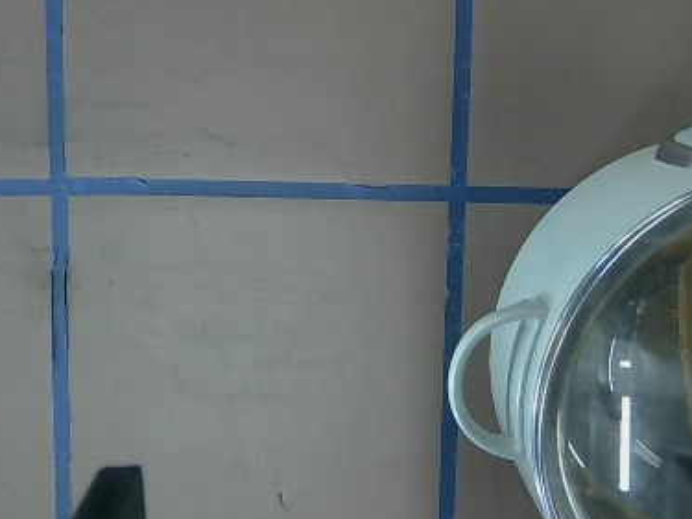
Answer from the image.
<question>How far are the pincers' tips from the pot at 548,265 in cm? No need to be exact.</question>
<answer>27cm.</answer>
